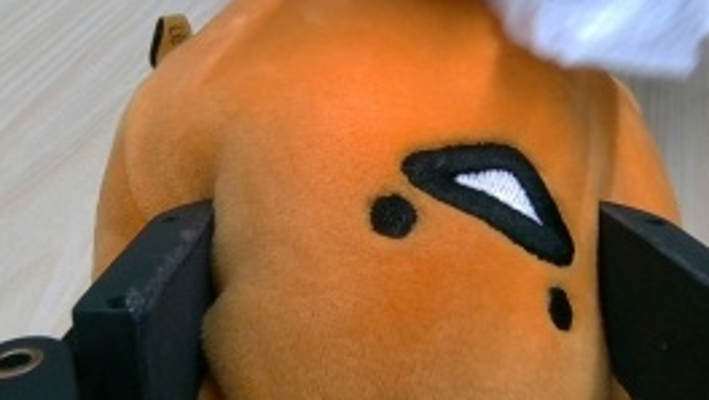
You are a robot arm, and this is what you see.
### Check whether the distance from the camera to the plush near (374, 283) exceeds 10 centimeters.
Nope

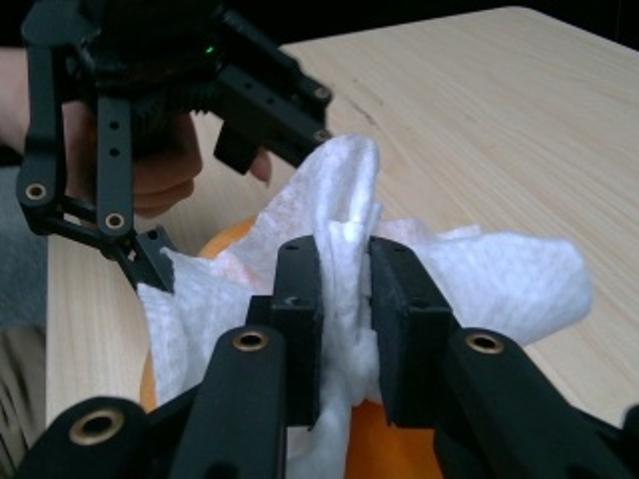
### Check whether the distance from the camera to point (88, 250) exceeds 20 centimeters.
Yep

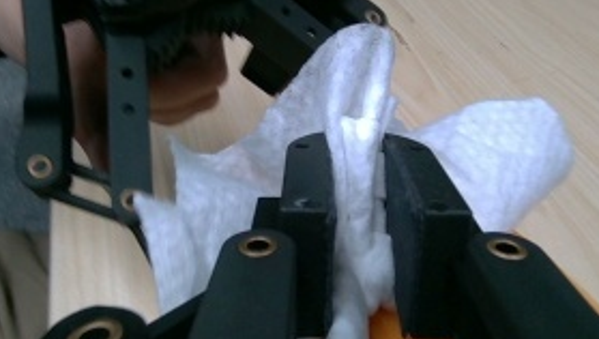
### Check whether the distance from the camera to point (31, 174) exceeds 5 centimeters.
Yep

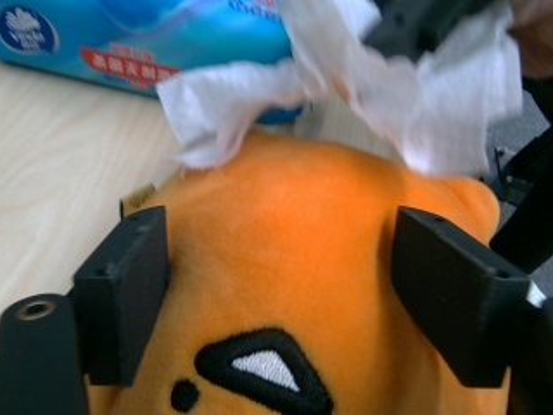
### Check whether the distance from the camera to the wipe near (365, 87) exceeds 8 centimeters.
Yep

